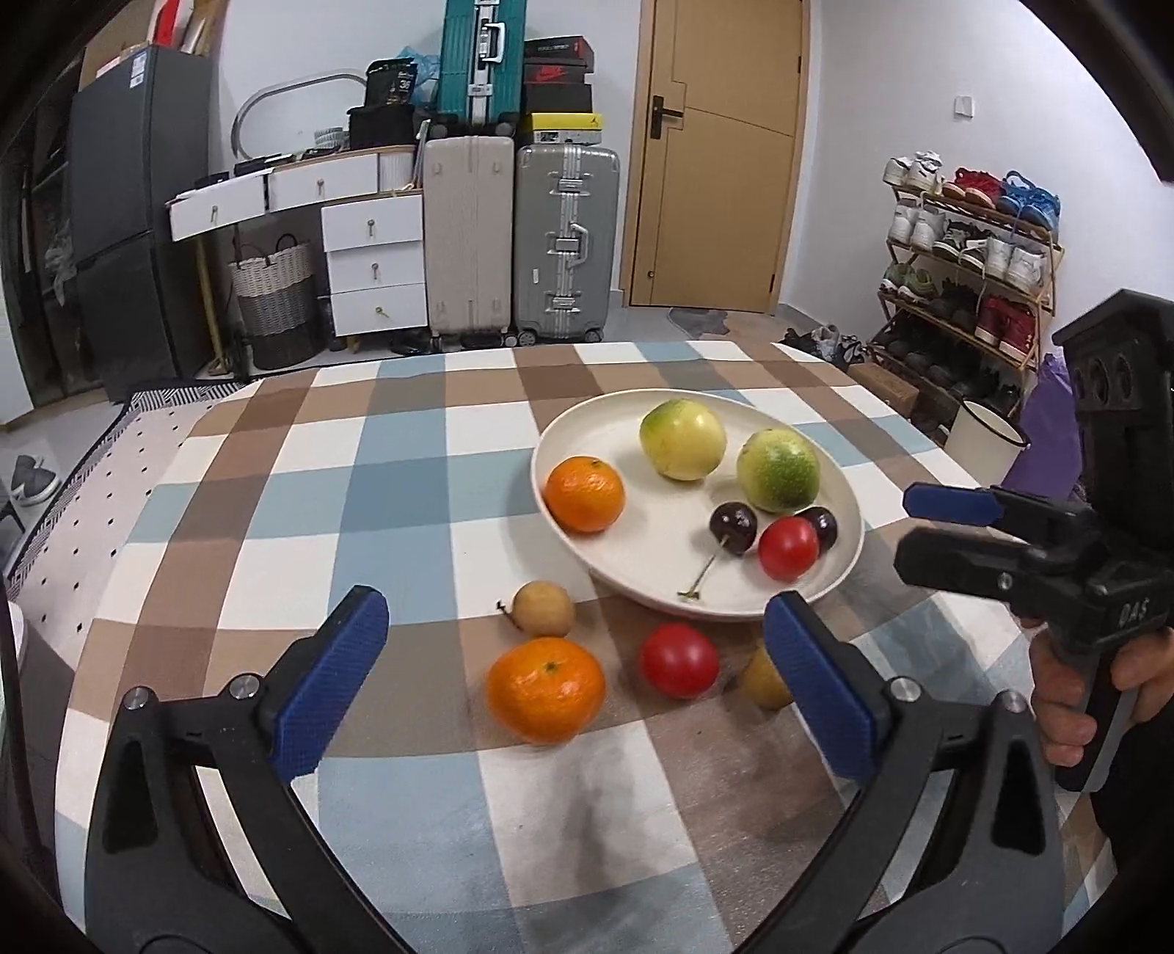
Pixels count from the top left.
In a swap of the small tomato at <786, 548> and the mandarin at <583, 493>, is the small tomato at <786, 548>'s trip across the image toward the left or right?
Left.
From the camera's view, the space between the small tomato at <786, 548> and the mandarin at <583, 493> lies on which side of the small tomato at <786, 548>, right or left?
Left.
